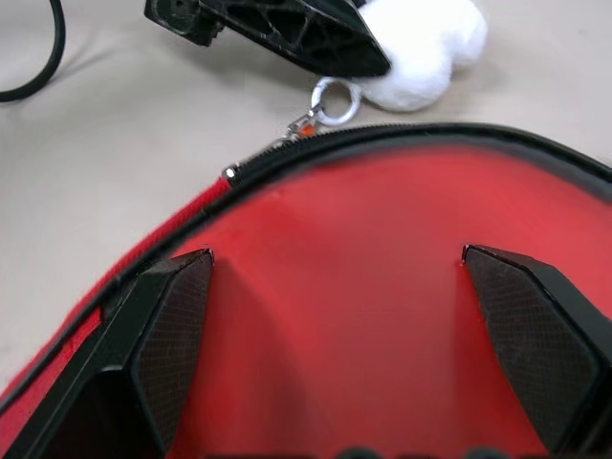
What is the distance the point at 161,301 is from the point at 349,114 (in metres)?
0.111

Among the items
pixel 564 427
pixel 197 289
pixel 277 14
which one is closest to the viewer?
pixel 564 427

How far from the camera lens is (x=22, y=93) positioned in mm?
173

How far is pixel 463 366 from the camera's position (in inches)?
3.47

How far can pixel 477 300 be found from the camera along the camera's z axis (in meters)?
0.098

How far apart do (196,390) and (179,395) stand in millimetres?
13

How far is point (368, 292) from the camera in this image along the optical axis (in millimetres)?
99

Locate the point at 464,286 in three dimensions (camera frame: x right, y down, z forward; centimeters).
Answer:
(4.3, 1.5, 10.0)

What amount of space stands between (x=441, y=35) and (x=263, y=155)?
0.277 feet

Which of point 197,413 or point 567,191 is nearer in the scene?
point 197,413

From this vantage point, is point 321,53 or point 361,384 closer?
point 361,384

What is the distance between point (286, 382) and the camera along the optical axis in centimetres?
8.8

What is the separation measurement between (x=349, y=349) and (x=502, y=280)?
38 millimetres

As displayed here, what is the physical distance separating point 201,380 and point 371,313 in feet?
0.144

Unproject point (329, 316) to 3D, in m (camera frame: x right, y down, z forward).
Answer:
(0.007, 0.022, 0.095)

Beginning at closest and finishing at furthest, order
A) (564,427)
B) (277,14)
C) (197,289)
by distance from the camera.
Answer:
(564,427)
(197,289)
(277,14)

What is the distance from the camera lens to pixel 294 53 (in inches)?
5.29

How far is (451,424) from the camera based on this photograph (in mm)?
81

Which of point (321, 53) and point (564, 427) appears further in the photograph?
point (321, 53)

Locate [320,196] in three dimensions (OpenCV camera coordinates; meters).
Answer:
(0.006, -0.010, 0.112)

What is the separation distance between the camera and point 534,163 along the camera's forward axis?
0.122 meters

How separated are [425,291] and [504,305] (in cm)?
2.0

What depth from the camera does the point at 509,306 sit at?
8.0 cm
